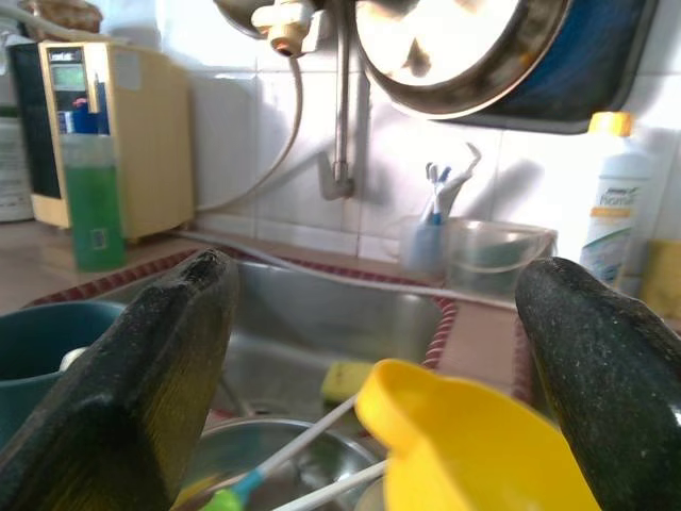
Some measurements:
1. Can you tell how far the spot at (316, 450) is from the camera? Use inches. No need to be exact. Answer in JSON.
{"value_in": 9}
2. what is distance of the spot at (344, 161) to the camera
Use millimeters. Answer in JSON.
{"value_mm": 620}
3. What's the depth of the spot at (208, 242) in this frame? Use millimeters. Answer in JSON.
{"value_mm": 696}
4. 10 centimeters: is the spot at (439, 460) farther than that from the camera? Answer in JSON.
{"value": true}
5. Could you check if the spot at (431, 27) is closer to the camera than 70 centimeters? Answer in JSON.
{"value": true}
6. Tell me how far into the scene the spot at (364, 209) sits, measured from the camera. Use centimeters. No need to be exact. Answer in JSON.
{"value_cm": 66}
